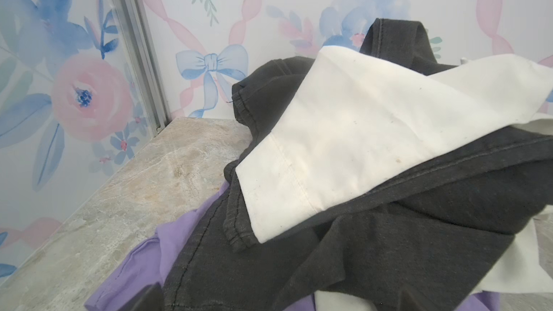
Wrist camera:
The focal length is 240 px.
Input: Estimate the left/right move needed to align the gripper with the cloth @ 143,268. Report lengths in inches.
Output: For the cloth @ 143,268: 4.9 inches to the left.
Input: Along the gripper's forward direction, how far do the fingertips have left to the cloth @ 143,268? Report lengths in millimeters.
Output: Still 100 millimeters.
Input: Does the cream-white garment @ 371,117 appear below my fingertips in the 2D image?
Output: No.
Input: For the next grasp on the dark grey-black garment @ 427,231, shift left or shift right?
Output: Going by the photo, right.
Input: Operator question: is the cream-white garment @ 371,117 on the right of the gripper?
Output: Yes.
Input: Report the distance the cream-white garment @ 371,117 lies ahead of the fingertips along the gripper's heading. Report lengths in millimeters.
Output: Approx. 128 millimeters.
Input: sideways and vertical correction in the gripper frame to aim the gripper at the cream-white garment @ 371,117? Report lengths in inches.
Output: The sideways and vertical offset from the gripper's axis to the cream-white garment @ 371,117 is 3.1 inches to the right and 1.1 inches up.
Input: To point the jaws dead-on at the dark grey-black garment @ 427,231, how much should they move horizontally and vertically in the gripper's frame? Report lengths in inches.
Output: To line the gripper up with the dark grey-black garment @ 427,231 in its own frame, it should move 4.2 inches to the right and 1.3 inches down.
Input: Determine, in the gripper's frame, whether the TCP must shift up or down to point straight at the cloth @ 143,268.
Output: To aim directly at the cloth @ 143,268, the end effector must shift, in its own frame, down.
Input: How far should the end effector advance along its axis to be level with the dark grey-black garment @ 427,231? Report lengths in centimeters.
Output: 7.0 centimeters.
